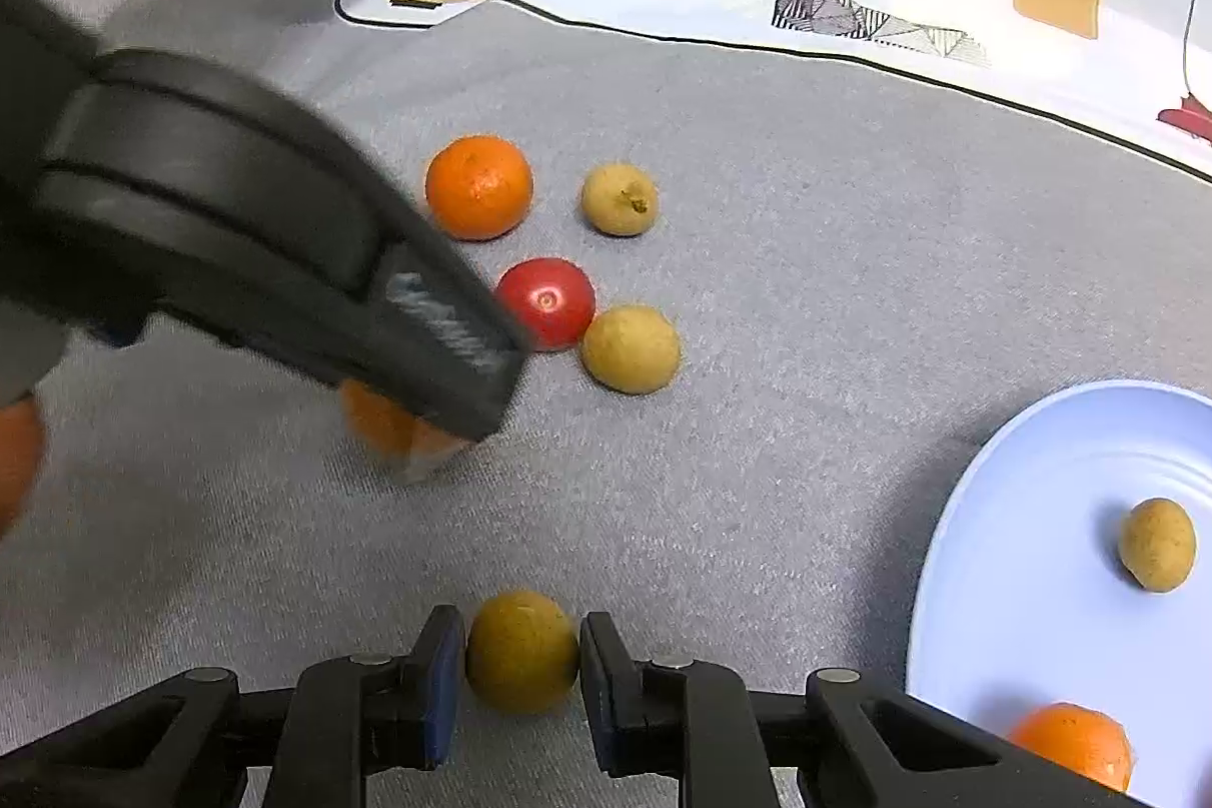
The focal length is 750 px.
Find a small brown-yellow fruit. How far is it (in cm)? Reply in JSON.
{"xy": [521, 650], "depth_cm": 13.5}
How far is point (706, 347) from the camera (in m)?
0.233
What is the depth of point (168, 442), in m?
0.238
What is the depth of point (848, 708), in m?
0.081
